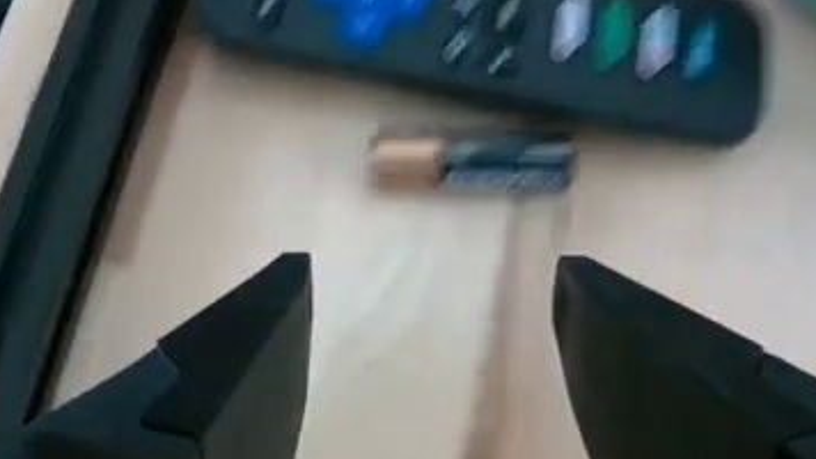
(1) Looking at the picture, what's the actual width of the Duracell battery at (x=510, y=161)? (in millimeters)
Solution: 13 mm
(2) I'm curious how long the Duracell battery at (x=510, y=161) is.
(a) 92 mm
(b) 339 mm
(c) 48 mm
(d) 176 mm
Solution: (c) 48 mm
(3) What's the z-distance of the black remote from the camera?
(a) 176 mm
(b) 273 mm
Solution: (a) 176 mm
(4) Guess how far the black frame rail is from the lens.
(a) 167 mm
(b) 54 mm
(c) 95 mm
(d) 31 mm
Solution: (a) 167 mm
